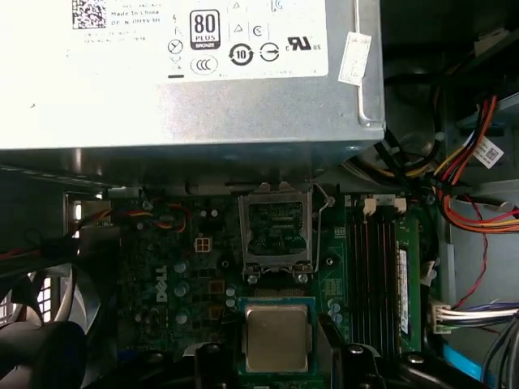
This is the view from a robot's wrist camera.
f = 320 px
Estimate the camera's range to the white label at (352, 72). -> Close to 9.3 cm.
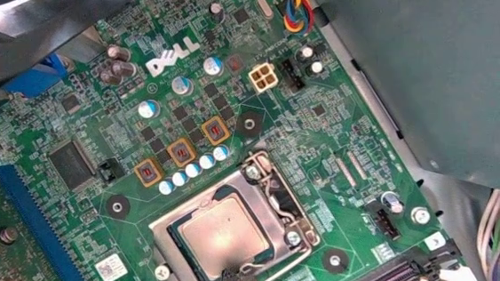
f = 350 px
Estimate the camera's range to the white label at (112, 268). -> Close to 17.3 cm.
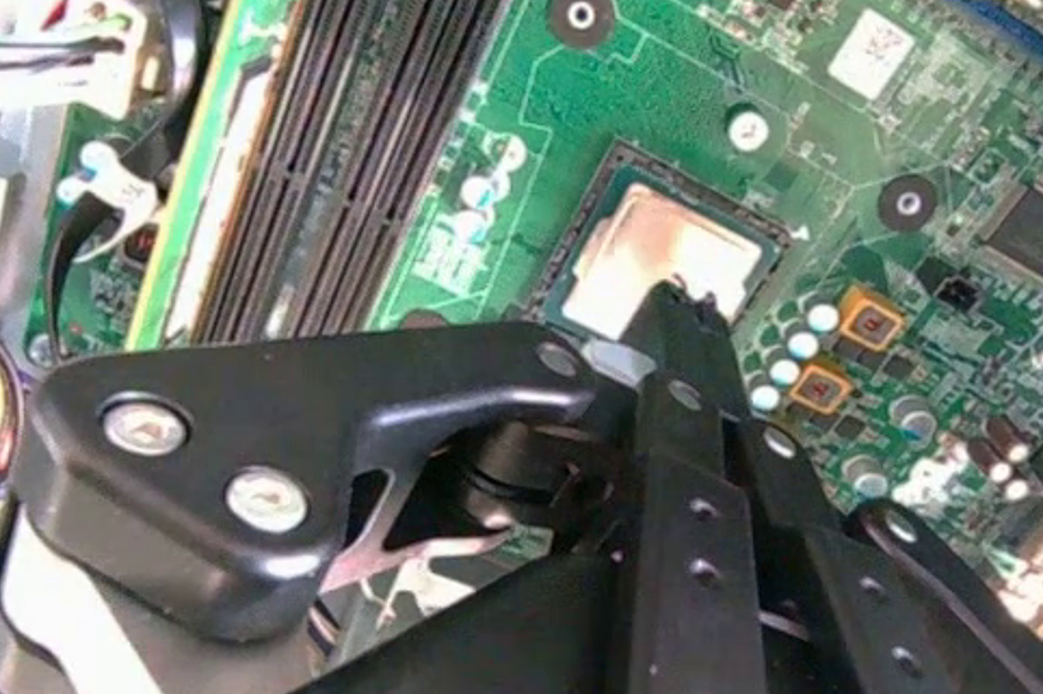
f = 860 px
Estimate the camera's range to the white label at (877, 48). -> Close to 16.0 cm.
